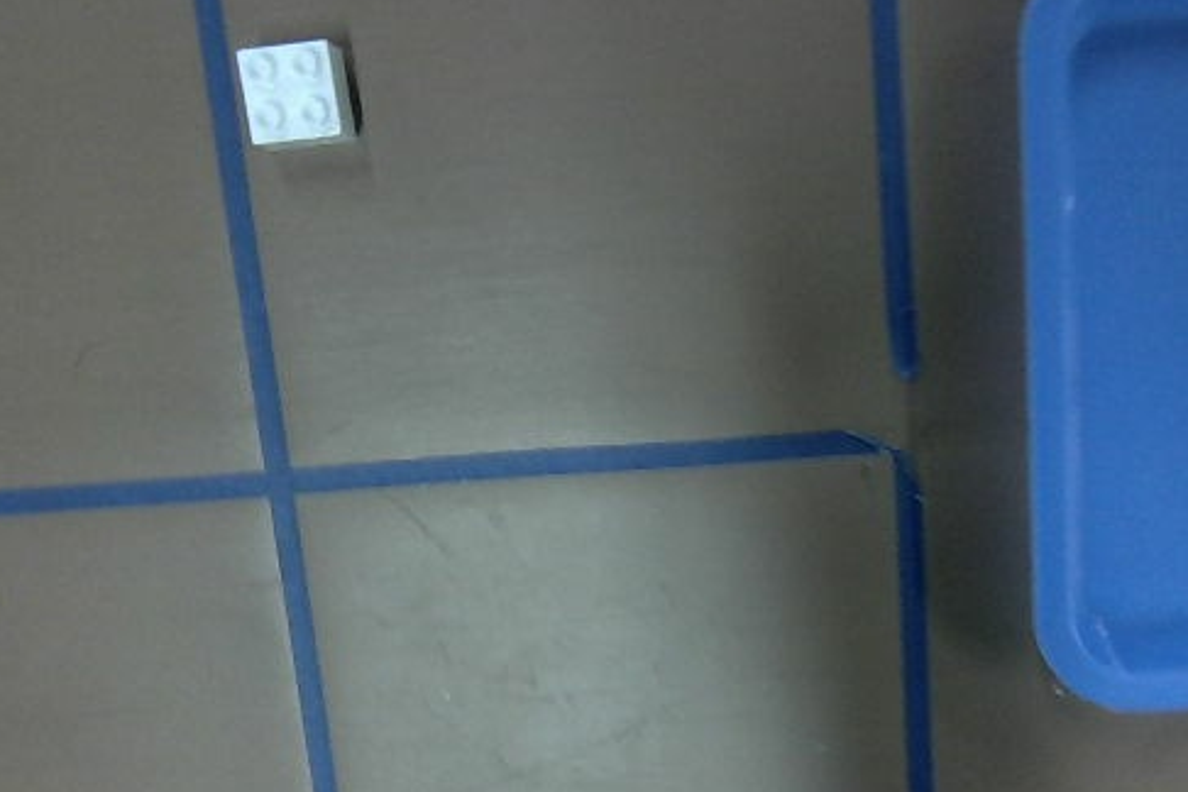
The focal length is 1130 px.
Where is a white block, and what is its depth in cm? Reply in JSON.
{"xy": [292, 84], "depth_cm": 39.0}
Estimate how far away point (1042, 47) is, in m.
0.366
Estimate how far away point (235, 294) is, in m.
0.424
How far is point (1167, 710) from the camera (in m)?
0.442
